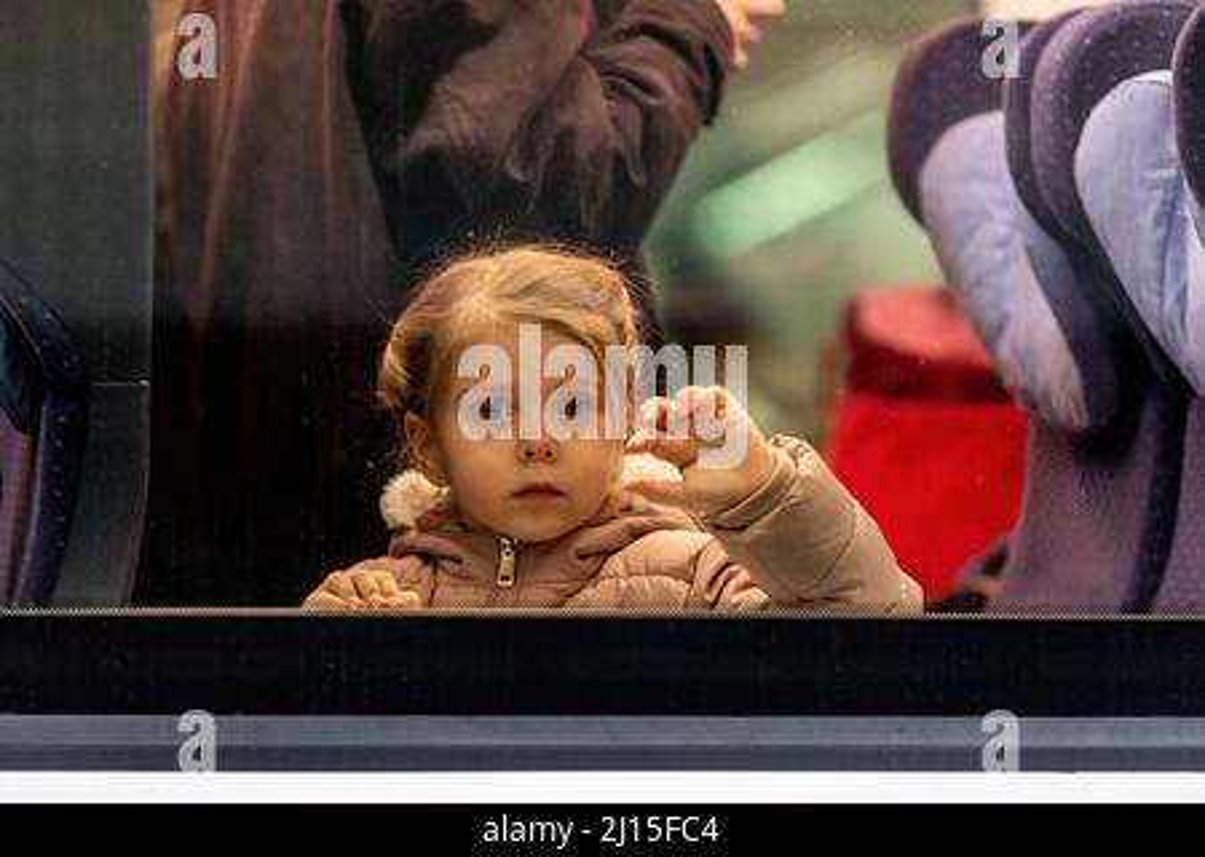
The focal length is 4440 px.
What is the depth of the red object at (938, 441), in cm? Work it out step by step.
Edge pixels: (846, 302), (1003, 543)
Physical span ~ 33.7 cm
Span in the image = sqrt((1003 - 846)**2 + (543 - 302)**2) = 288 px
Distance = focal length * physical span / span in the image = 4440 * 33.7 / 288 = 519.5 cm
